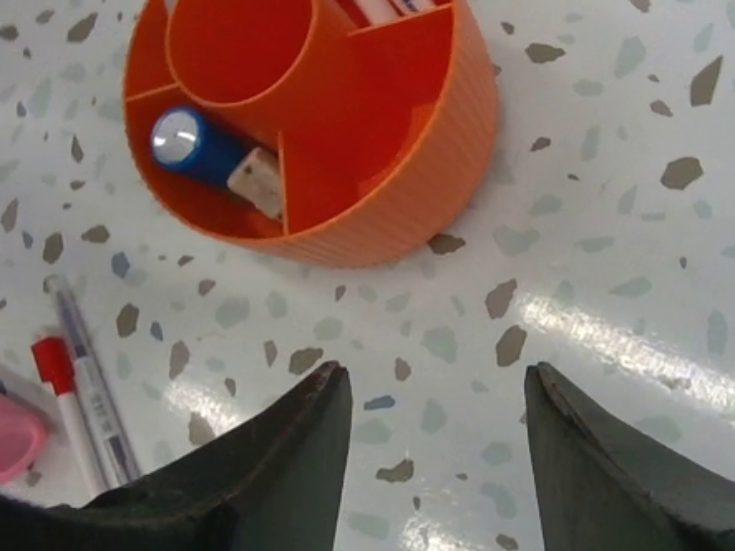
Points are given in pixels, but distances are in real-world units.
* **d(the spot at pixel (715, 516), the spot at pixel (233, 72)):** 24.9 cm
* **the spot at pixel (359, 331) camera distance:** 33.0 cm
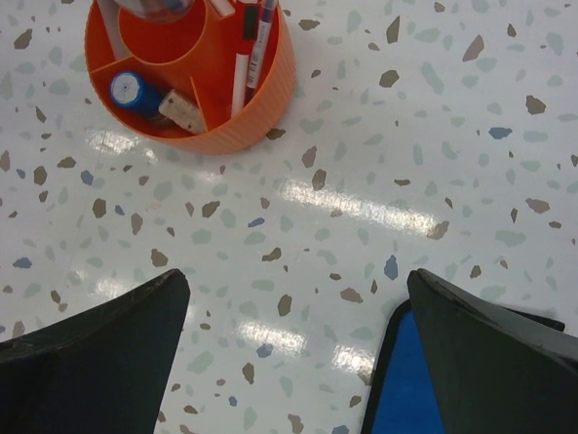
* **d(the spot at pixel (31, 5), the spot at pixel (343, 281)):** 41.4 cm
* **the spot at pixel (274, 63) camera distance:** 26.4 cm
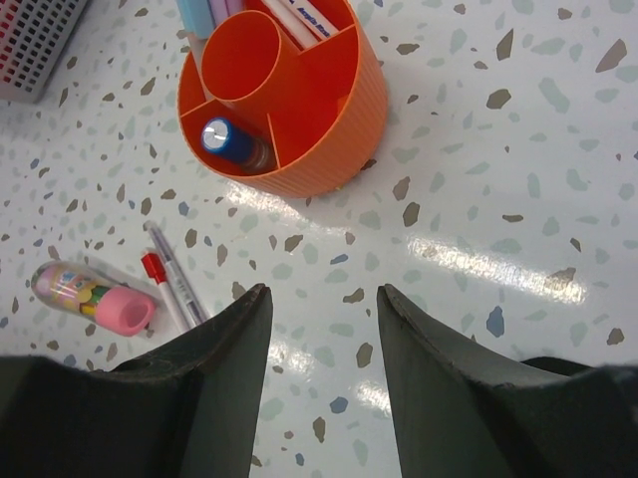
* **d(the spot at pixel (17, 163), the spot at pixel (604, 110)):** 63.6 cm
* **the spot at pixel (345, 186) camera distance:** 34.0 cm
